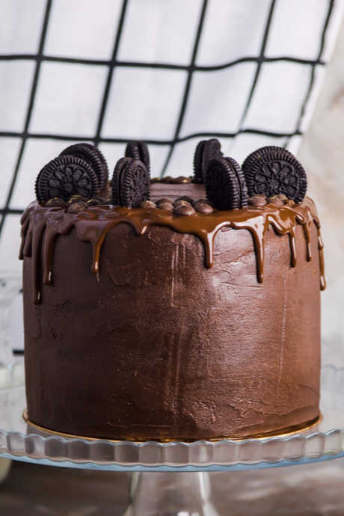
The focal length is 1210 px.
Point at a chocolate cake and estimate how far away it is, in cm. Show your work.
Location: (173, 297)
Opposite edges: (25, 292), (318, 301)
Apparent size = √((318 - 25)² + (301 - 292)²) = 293 px
True size ≈ 18.8 cm
Depth = focal length × true size / apparent size = 1210 × 18.8 / 293 = 77.6 cm
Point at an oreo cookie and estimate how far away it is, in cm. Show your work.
Location: (274, 173)
Opposite edges: (244, 161), (306, 187)
Apparent size = √((306 - 244)² + (187 - 161)²) = 67 px
True size ≈ 4.6 cm
Depth = focal length × true size / apparent size = 1210 × 4.6 / 67 = 83.1 cm
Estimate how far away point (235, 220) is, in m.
0.762
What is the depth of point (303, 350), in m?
0.808
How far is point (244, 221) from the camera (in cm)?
76.5
